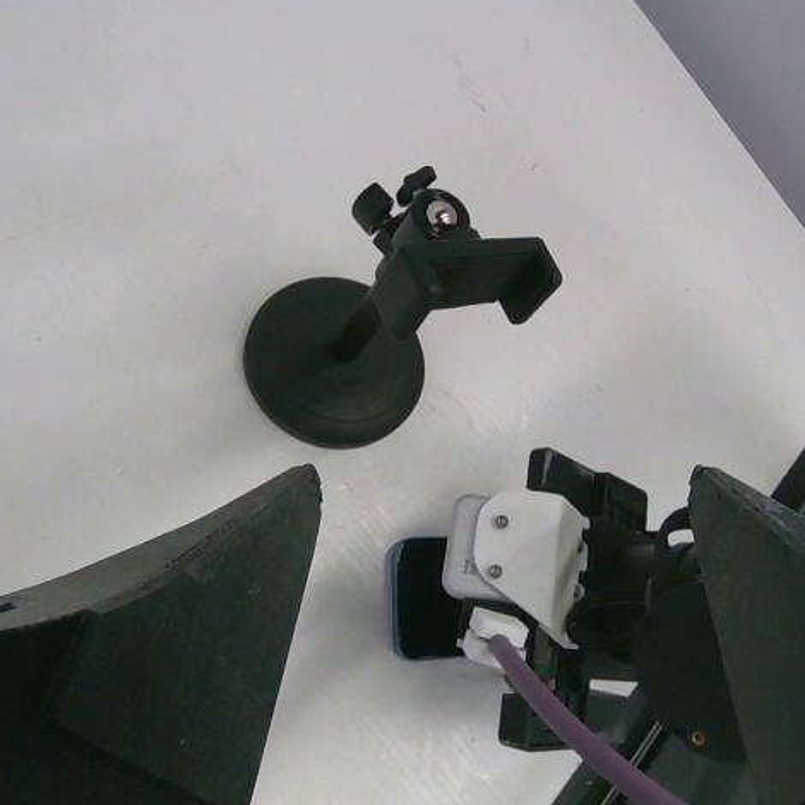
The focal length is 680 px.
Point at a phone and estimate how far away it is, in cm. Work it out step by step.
Pixel: (425, 612)
Opposite edges: (418, 537), (430, 658)
Apparent size = √((430 - 418)² + (658 - 537)²) = 122 px
Real size ≈ 6.8 cm
Distance = focal length · real size / apparent size = 680 · 6.8 / 122 = 37.9 cm
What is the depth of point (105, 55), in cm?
41.9
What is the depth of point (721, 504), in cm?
12.8
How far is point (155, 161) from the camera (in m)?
0.412
